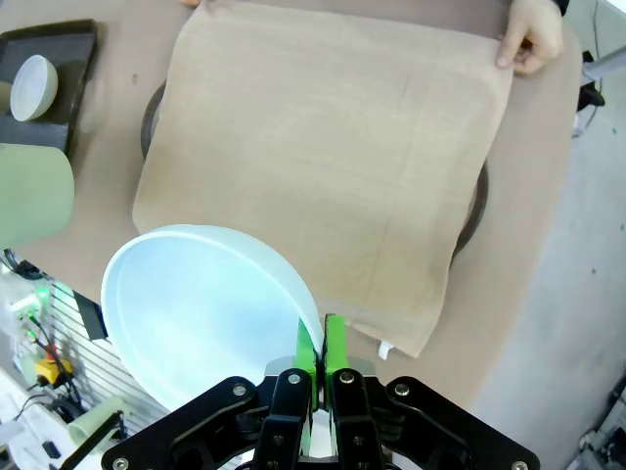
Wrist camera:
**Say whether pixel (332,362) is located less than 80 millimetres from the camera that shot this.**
No.

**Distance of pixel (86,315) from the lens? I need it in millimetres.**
665 millimetres.

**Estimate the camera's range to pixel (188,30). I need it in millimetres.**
375 millimetres.

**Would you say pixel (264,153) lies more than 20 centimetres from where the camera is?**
Yes.

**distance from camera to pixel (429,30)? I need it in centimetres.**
35.7 centimetres.

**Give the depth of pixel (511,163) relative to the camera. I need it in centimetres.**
36.9 centimetres.

